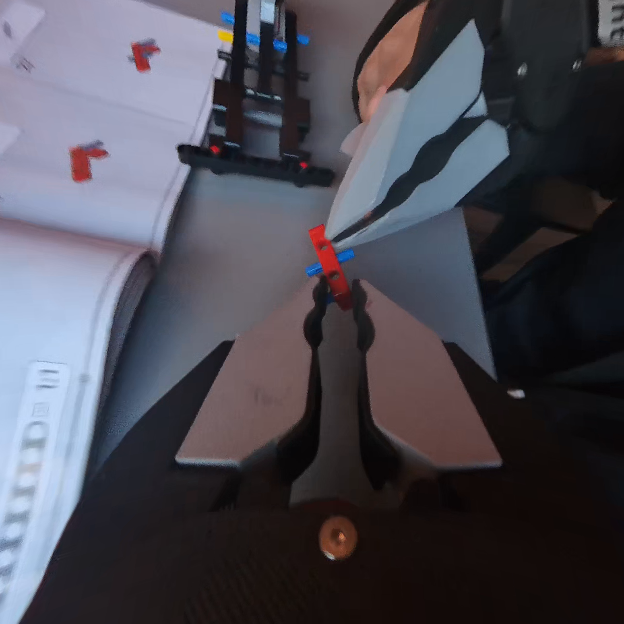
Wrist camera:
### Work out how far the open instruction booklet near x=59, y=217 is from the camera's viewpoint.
16.3 cm

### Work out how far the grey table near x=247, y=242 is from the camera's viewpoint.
18.7 cm

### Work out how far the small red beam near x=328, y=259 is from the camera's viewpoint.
14.8 cm

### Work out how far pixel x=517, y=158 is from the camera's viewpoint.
15.8 cm

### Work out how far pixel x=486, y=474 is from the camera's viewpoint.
6.0 cm

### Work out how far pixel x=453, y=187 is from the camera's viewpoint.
14.8 cm

